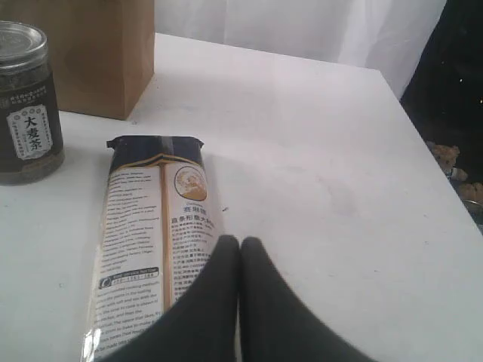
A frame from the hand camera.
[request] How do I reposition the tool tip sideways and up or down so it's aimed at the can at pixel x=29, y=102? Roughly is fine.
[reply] 166 millimetres to the left and 14 millimetres up.
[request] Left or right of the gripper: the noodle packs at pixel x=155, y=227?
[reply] Left.
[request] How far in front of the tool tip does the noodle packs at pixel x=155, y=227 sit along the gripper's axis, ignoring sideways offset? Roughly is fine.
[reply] 155 millimetres.
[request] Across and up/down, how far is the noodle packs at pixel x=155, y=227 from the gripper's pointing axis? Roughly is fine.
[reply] 64 millimetres to the left and 75 millimetres down.
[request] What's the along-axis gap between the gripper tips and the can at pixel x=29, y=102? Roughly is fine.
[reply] 200 millimetres.
